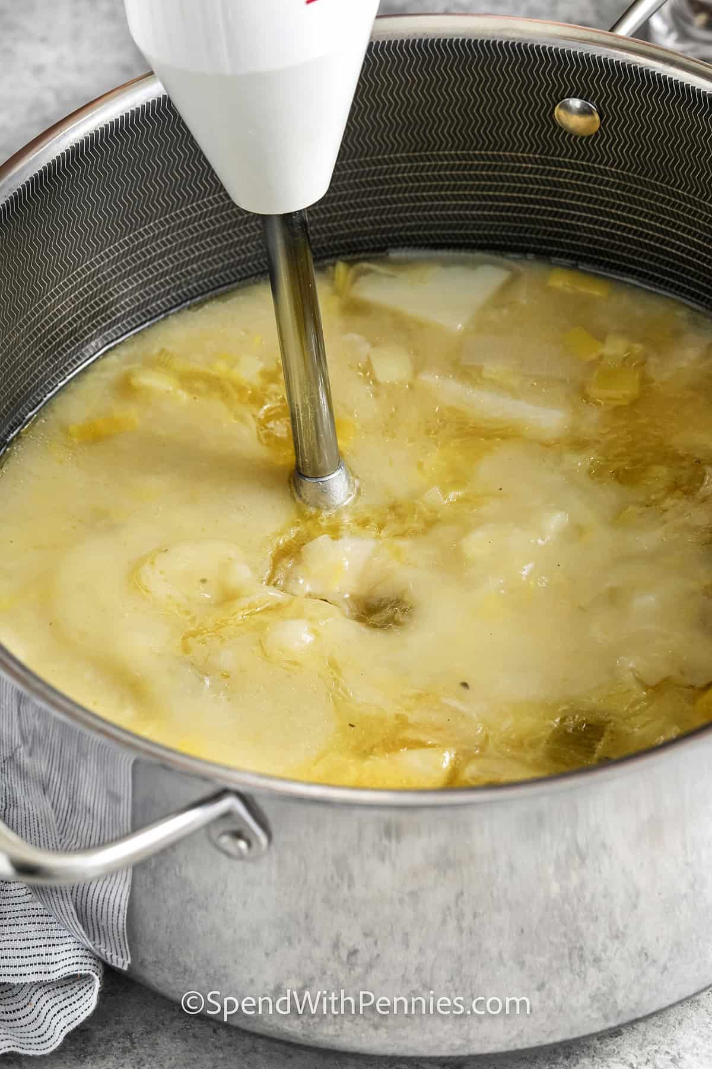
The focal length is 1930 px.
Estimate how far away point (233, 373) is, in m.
0.73
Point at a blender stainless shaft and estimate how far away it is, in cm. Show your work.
Location: (304, 363)
Opposite edges: (283, 216), (326, 507)
Size in pixels = √((326 − 283)² + (507 − 216)²) = 294 px
Physical size ≈ 9.8 cm
Distance = focal length × physical size ÷ size in pixels = 1930 × 9.8 ÷ 294 = 64.3 cm
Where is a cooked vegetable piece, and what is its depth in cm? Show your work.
Location: (435, 292)
Opposite edges: (351, 294), (509, 277)
Size in pixels = √((509 − 351)² + (294 − 277)²) = 159 px
Physical size ≈ 6.3 cm
Distance = focal length × physical size ÷ size in pixels = 1930 × 6.3 ÷ 159 = 76.5 cm
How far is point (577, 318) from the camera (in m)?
0.75
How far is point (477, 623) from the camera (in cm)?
63.4
